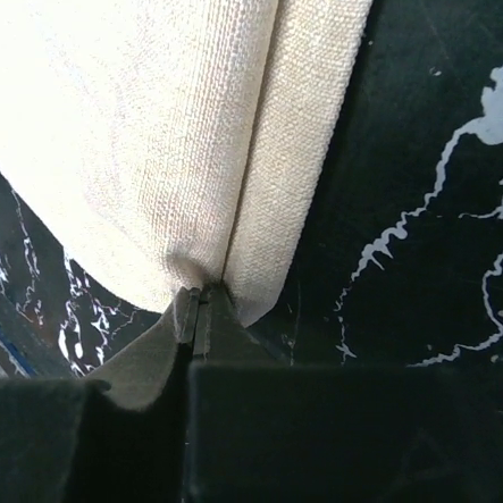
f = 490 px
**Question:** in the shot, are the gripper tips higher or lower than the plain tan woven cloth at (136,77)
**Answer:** Lower.

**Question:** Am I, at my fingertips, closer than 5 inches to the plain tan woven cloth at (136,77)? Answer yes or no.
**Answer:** Yes.

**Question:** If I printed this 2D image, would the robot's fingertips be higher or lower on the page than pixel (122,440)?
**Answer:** Higher.

